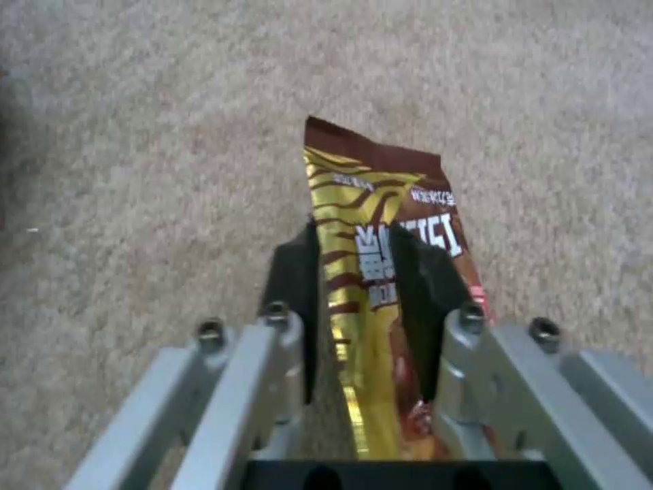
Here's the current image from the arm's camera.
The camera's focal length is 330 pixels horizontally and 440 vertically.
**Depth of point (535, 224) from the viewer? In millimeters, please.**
Approximately 156 mm

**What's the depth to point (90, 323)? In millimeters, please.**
Approximately 150 mm

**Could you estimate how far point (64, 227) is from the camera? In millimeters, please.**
Approximately 171 mm

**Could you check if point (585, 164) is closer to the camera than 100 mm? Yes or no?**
No

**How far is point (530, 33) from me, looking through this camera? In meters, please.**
Approximately 0.207 m

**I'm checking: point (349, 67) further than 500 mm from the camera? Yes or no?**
No

